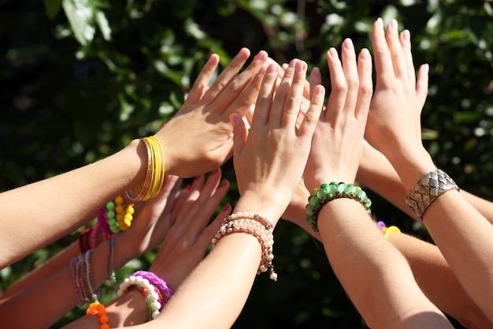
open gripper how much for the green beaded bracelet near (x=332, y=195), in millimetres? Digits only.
63
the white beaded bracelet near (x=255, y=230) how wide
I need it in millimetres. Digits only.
61
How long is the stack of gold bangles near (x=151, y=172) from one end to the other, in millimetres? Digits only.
70
